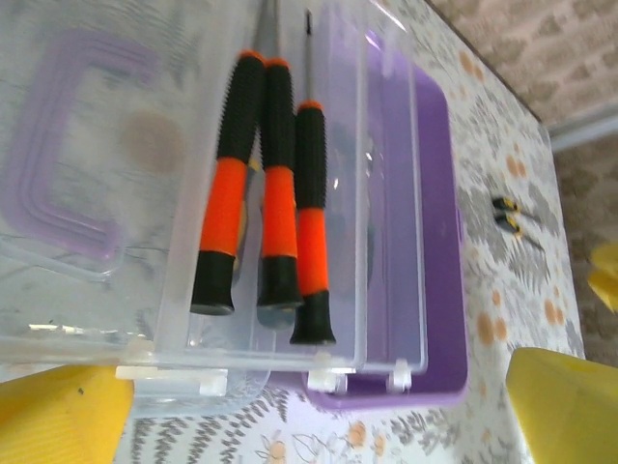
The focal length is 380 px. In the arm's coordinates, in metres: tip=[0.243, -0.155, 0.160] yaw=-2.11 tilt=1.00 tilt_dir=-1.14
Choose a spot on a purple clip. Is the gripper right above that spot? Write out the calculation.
Purple clip: pixel (75, 50)
Spot straight below the gripper: (137, 364)
Error right in the image ≈ -0.058 m
Error up in the image ≈ 0.171 m
Image right, in the arm's axes = (cos(yaw), sin(yaw)) = (cos(-2.11), sin(-2.11)) = (-0.513, -0.858)
Image up, in the arm's axes = (-sin(yaw), cos(yaw)) = (0.858, -0.513)
Move = error right × image right + error up × image up = -0.058 × (-0.513, -0.858) + 0.171 × (0.858, -0.513) = (0.176, -0.038) m
Goal = tip + move = (0.243, -0.155) + (0.176, -0.038) = (0.419, -0.193) m
Length of the move = √(0.176² + (-0.038)²) = 0.180 m
Lined up (within 0.02 m)? 0.180 ≥ 0.02, so no
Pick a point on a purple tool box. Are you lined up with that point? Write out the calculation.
Purple tool box: pixel (435, 150)
Spot straight below the gripper: (137, 364)
Error right in the image ≈ 0.217 m
Error up in the image ≈ 0.181 m
Image right, in the arm's axes = (cos(yaw), sin(yaw)) = (cos(-2.11), sin(-2.11)) = (-0.513, -0.858)
Image up, in the arm's axes = (-sin(yaw), cos(yaw)) = (0.858, -0.513)
Move = error right × image right + error up × image up = 0.217 × (-0.513, -0.858) + 0.181 × (0.858, -0.513) = (0.044, -0.279) m
Goal = tip + move = (0.243, -0.155) + (0.044, -0.279) = (0.287, -0.434) m
Length of the move = √(0.044² + (-0.279)²) = 0.282 m
Lined up (within 0.02 m)? 0.282 ≥ 0.02, so no
